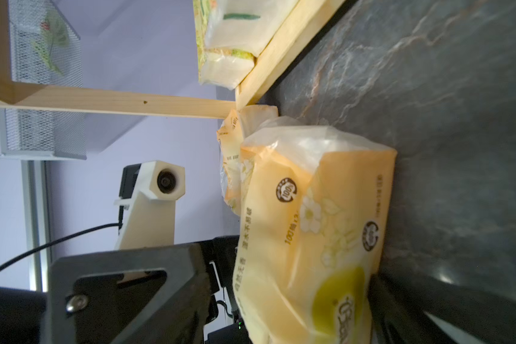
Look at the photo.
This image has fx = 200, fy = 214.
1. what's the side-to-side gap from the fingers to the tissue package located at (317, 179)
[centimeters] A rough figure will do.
1 cm to the right
